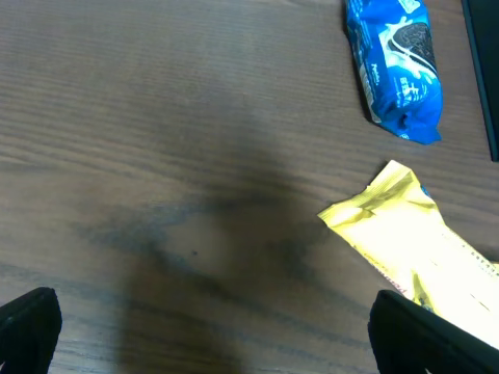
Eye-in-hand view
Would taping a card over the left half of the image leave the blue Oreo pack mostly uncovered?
Yes.

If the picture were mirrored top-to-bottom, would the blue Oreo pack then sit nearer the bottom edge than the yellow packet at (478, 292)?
Yes.

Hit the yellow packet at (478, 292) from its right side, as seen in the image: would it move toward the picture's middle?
Yes.

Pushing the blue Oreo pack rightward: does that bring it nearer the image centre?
No.

